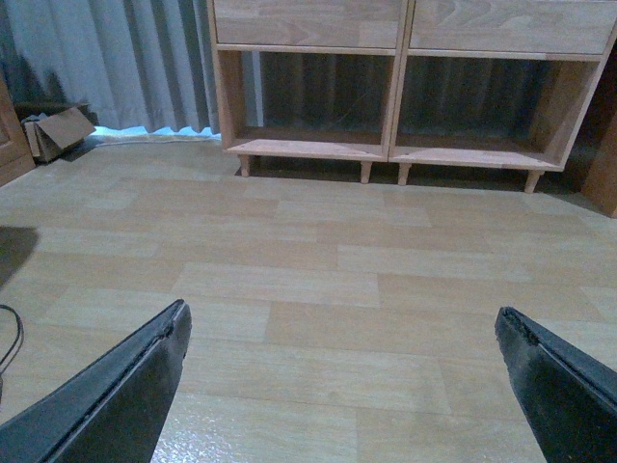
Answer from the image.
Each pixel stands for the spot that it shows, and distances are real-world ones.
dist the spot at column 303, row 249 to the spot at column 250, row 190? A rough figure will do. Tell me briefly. ~0.42 m
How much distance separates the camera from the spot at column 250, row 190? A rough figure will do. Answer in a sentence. It's 1.36 m away.
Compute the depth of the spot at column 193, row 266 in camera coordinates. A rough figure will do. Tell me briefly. Depth: 0.97 m.
